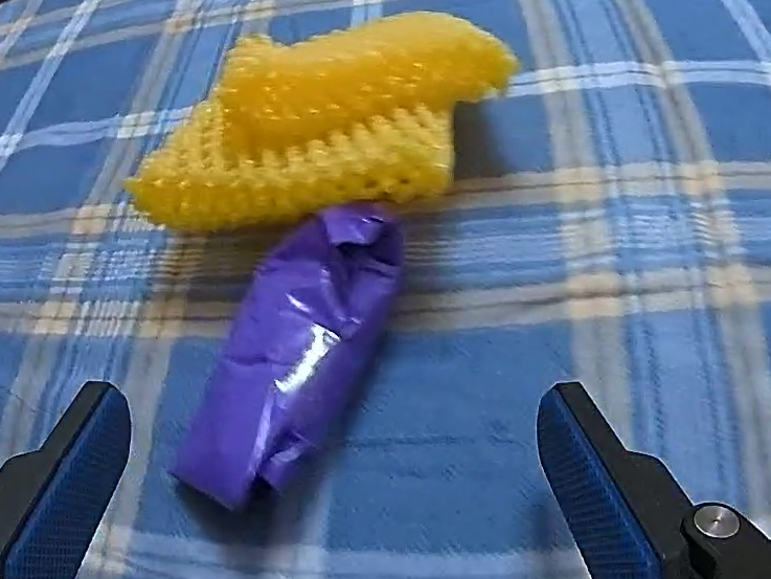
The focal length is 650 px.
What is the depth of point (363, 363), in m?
0.14
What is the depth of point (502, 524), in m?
0.12
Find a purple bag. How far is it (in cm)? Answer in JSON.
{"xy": [310, 323], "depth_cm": 13.9}
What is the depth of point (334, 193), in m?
0.15
